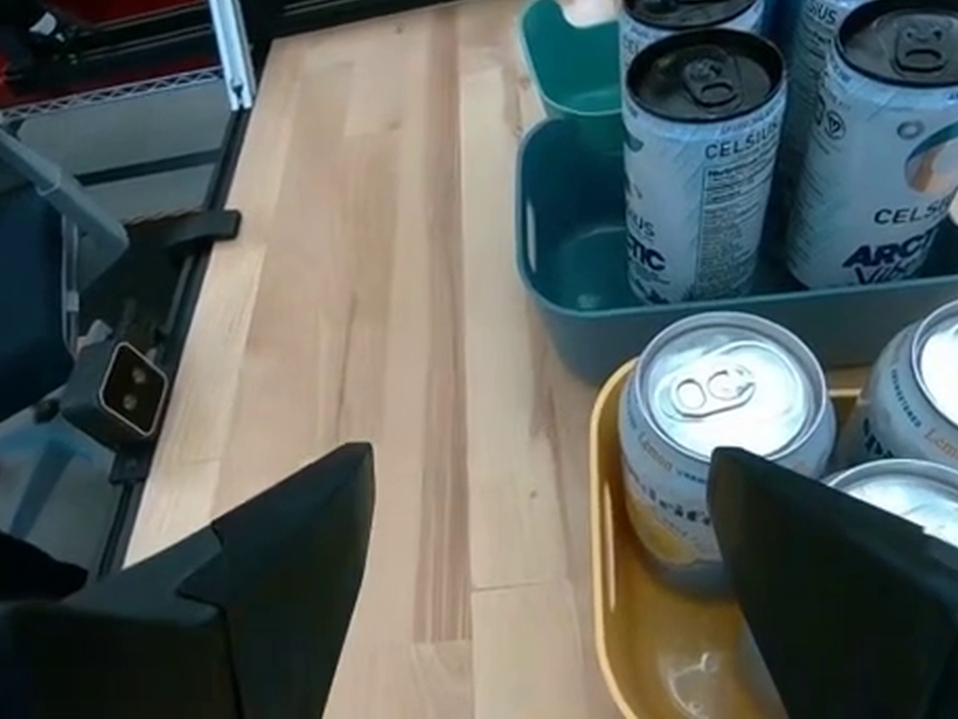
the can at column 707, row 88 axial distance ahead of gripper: 6.2in
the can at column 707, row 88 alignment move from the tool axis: 2.7in right, then 2.3in up
